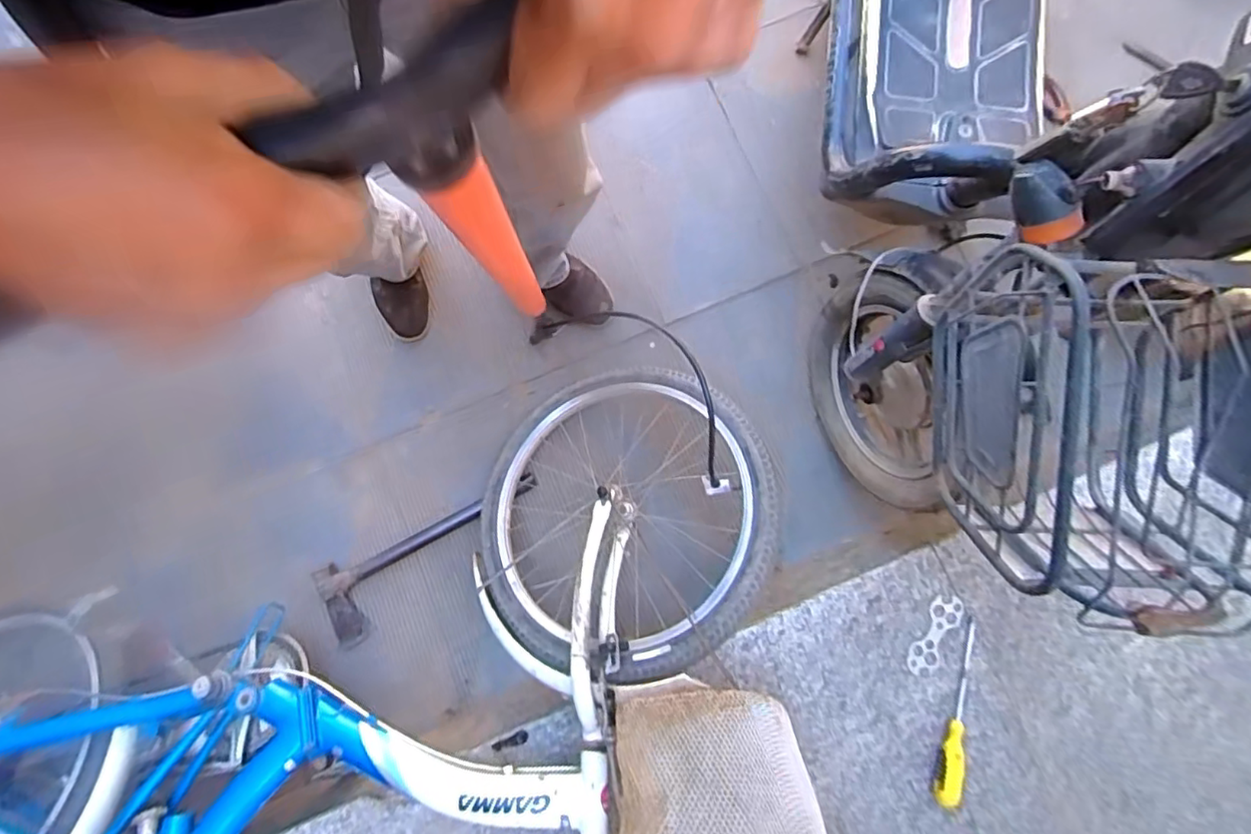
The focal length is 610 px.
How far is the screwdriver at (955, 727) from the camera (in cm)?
81.7
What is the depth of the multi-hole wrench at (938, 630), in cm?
85.4
